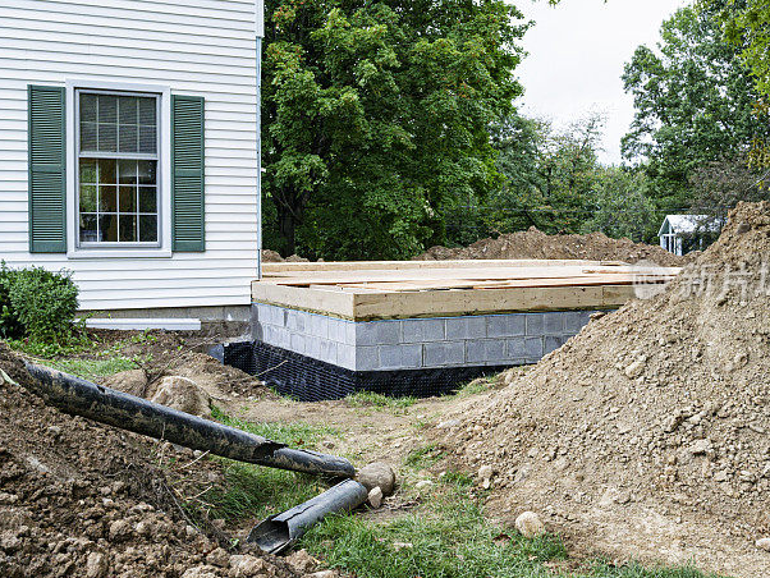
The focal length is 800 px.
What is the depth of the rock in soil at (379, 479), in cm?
427.7
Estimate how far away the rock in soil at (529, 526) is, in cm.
364.6
